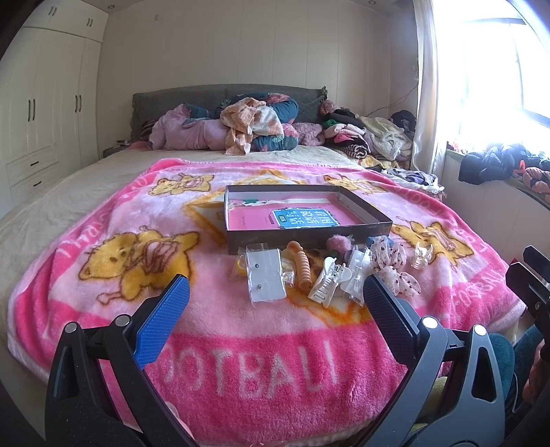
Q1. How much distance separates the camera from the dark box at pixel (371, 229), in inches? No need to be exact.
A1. 14 in

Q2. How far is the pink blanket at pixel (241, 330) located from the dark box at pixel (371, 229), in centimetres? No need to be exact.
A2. 27 cm

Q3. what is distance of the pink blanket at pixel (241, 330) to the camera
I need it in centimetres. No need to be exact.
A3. 20 cm

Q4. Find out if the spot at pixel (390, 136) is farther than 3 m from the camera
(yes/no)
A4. No

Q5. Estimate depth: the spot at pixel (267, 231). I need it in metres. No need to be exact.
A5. 0.30 m

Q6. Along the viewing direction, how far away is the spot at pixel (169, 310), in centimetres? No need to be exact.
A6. 8 cm

